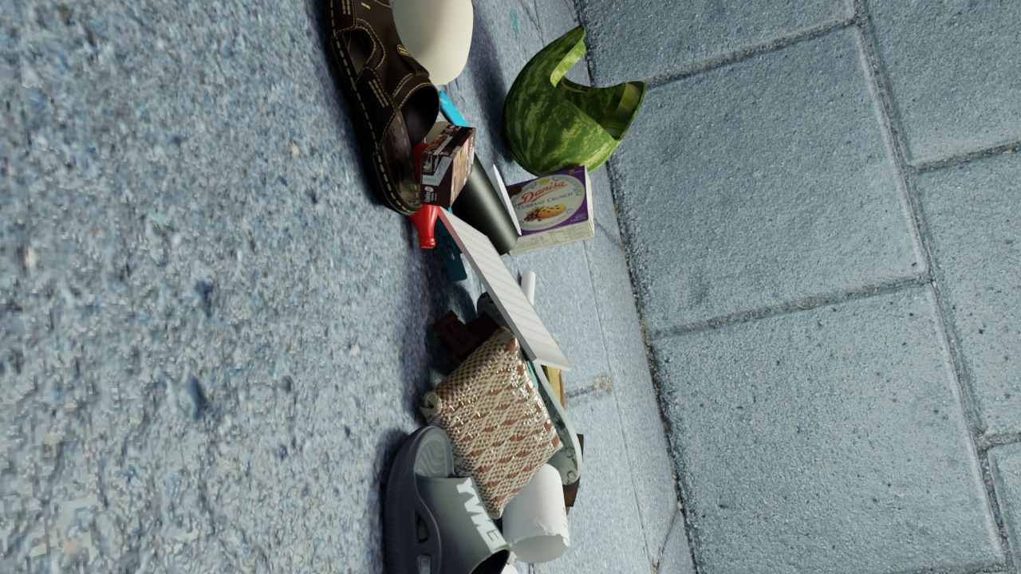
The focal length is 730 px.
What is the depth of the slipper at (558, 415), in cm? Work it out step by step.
Edge pixels: (487, 293), (575, 483)
Real size parallel to the image plane ≈ 26.8 cm
Size in the image = sqrt((575 - 487)^2 + (483 - 293)^2) = 209 px
Depth = focal length * real size / size in the image = 730 * 26.8 / 209 = 93.6 cm
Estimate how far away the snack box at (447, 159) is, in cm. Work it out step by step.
Edge pixels: (452, 124), (437, 206)
Real size parallel to the image plane ≈ 8.8 cm
Size in the image = sqrt((452 - 437)^2 + (206 - 124)^2) = 83 px
Depth = focal length * real size / size in the image = 730 * 8.8 / 83 = 77.4 cm
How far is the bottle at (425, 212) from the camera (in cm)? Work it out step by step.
Edge pixels: (426, 144), (422, 249)
Real size parallel to the image plane ≈ 11.6 cm
Size in the image = sqrt((426 - 422)^2 + (249 - 144)^2) = 105 px
Depth = focal length * real size / size in the image = 730 * 11.6 / 105 = 80.6 cm
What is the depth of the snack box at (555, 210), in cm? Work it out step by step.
Edge pixels: (584, 166), (512, 255)
Real size parallel to the image plane ≈ 18.8 cm
Size in the image = sqrt((584 - 512)^2 + (255 - 166)^2) = 114 px
Depth = focal length * real size / size in the image = 730 * 18.8 / 114 = 120.4 cm
